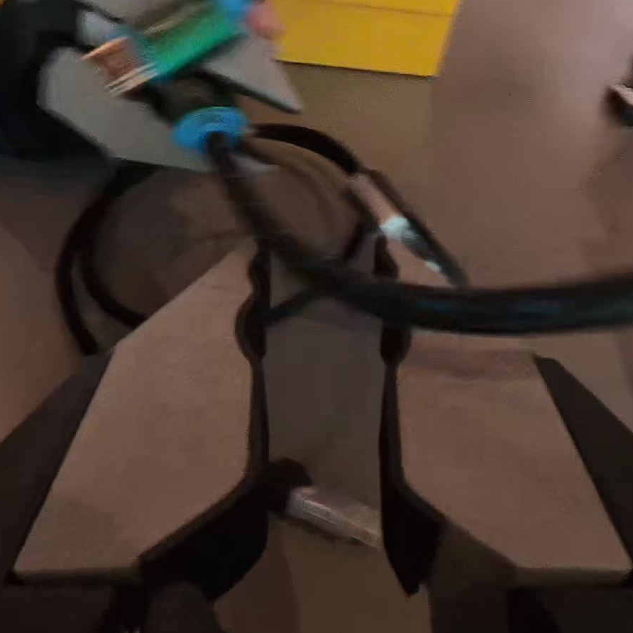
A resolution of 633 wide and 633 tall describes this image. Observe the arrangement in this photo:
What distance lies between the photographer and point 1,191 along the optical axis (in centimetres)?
33.5

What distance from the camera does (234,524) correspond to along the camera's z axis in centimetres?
7.1

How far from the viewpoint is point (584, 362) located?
28.5 centimetres

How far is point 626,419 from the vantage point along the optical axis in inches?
10.52

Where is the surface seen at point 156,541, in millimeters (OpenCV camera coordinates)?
(-18, 26, 67)

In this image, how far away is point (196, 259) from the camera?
0.313 m

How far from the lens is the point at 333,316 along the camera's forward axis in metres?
0.294

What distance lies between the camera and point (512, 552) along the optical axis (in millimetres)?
66

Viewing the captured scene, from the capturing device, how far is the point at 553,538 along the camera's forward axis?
2.65 inches

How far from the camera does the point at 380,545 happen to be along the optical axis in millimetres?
225
